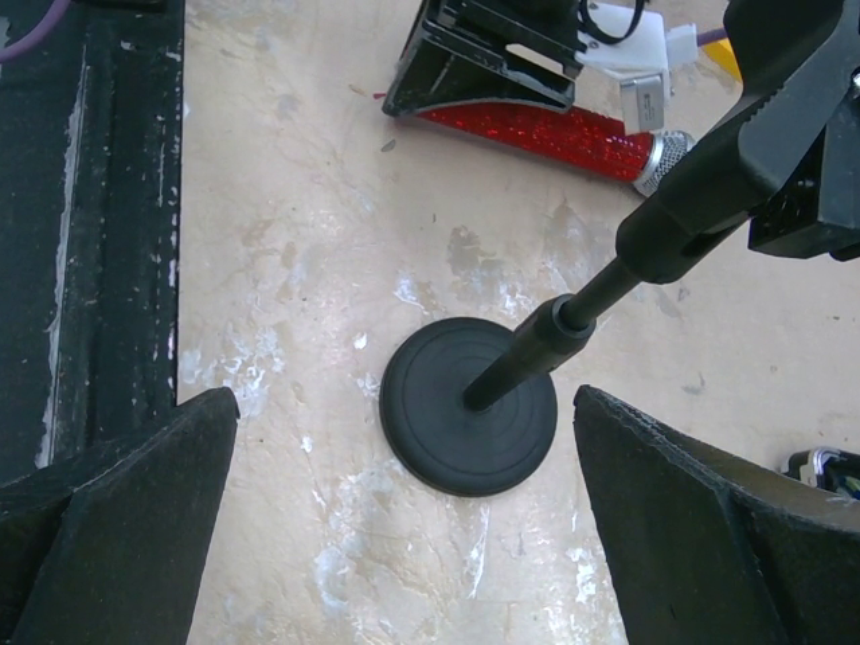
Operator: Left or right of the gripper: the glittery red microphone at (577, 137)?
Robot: right
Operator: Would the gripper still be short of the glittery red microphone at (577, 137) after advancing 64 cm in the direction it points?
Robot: no
